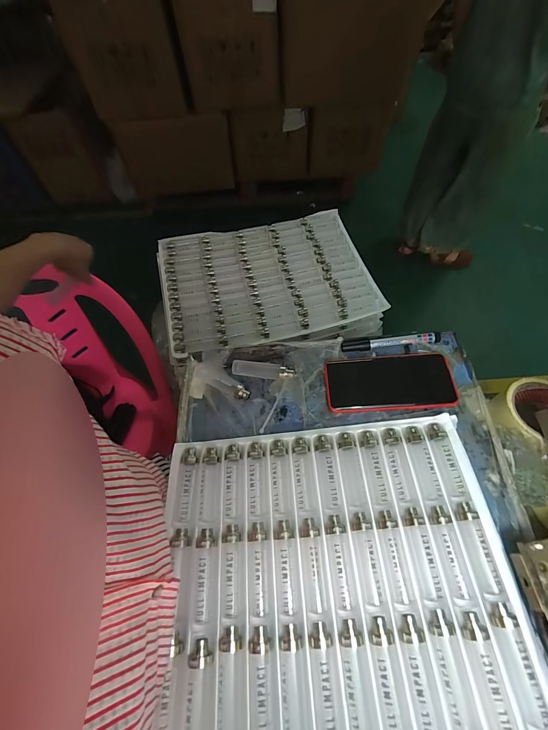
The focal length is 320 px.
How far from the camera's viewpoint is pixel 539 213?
3.496 ft

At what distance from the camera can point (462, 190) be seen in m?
1.11

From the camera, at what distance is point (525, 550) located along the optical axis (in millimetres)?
281

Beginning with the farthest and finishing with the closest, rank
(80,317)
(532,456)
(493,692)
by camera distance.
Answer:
(80,317), (532,456), (493,692)

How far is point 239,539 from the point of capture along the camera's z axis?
0.34m

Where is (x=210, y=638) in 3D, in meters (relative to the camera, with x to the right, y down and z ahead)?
(-0.060, 0.255, 0.313)

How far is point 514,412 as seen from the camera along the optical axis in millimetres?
403

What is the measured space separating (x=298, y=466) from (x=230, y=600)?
0.455 feet

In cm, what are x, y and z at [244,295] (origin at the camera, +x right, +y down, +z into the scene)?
(-6.5, -15.7, 70.5)

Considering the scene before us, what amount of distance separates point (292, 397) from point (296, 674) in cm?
26.3

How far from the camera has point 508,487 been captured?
0.35 metres

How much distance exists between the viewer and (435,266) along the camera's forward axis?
140.0 cm

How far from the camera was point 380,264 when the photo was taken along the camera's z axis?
1498 mm

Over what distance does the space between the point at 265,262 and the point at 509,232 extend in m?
1.03

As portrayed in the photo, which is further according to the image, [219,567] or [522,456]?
[522,456]

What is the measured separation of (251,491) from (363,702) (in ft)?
0.62

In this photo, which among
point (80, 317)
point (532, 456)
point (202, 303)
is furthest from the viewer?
point (80, 317)

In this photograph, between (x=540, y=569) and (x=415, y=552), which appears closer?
(x=540, y=569)

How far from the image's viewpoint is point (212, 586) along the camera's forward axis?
1.058 feet

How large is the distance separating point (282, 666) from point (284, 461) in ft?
0.57

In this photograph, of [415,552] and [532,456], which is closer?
[415,552]

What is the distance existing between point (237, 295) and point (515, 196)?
105.2cm

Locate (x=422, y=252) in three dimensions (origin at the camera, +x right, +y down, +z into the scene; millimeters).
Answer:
(655, -503, 1371)
